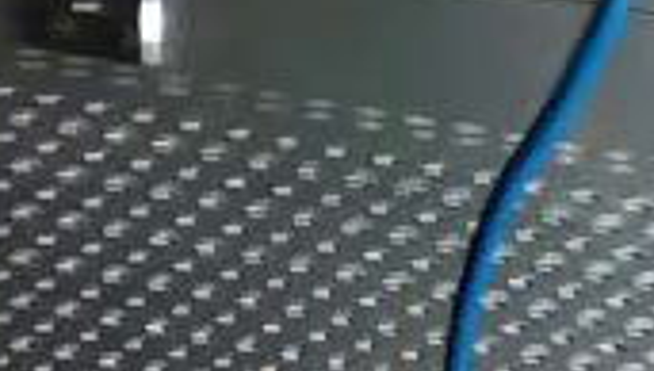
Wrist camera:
the surface at (281, 239) range from camera = 18.9 inches
the surface at (154, 97) ↔ the surface at (556, 288) distance = 7.0 inches
distance camera to the surface at (109, 204) = 19.5 inches
depth of the surface at (556, 288) = 17.9 inches
